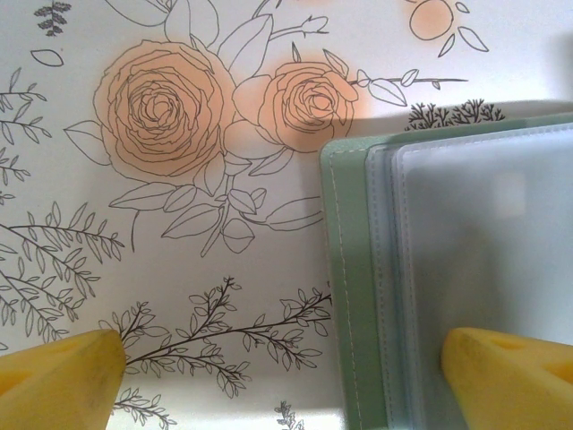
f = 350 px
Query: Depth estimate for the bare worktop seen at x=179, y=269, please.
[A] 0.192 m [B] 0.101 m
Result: [B]
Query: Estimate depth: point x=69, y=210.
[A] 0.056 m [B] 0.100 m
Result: [B]
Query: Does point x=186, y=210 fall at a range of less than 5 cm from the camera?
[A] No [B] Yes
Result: [A]
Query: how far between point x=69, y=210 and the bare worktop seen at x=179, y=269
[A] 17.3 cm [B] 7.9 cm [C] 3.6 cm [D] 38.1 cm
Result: [C]
